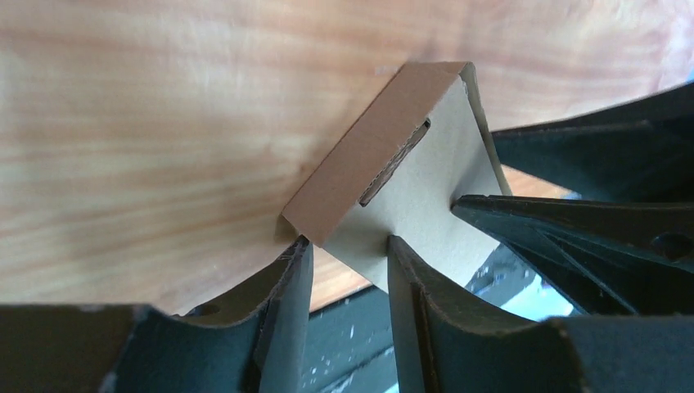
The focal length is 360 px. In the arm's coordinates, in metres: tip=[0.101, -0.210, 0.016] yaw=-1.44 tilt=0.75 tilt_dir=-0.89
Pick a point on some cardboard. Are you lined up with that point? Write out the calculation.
Cardboard: at (412, 159)
Where the gripper would land if lowered vertically: (350, 241)
Offset right in the image ≈ 0.020 m
Offset up in the image ≈ 0.037 m
Image right, in the arm's axes = (cos(yaw), sin(yaw)) = (cos(-1.44), sin(-1.44)) = (0.130, -0.991)
Image up, in the arm's axes = (-sin(yaw), cos(yaw)) = (0.991, 0.130)
Move = offset right · image right + offset up · image up = 0.020 · (0.130, -0.991) + 0.037 · (0.991, 0.130) = (0.039, -0.015) m
Target = tip + move = (0.101, -0.210) + (0.039, -0.015) = (0.140, -0.225) m
Length of the move = √(0.039² + (-0.015)²) = 0.042 m
Lined up (within 0.02 m)? 0.042 ≥ 0.02, so no
